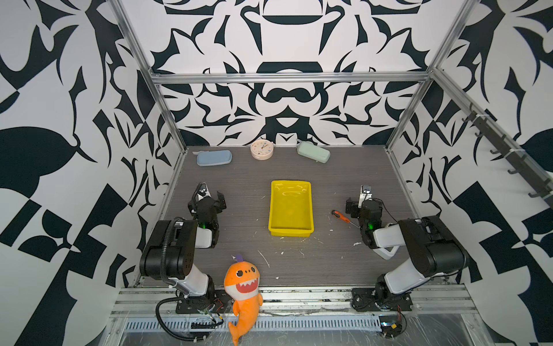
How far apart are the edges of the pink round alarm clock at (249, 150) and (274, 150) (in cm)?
13.1
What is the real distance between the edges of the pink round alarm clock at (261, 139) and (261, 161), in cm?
13.4
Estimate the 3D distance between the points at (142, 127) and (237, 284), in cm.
74.0
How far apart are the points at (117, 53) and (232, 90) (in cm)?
44.1
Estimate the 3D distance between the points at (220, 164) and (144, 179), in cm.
35.2
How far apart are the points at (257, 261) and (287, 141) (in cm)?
67.2
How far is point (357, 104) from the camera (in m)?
1.08
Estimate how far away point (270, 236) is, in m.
0.90
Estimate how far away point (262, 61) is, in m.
0.92
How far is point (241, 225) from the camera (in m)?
0.95
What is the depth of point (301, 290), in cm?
78.3
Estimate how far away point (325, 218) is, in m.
0.96
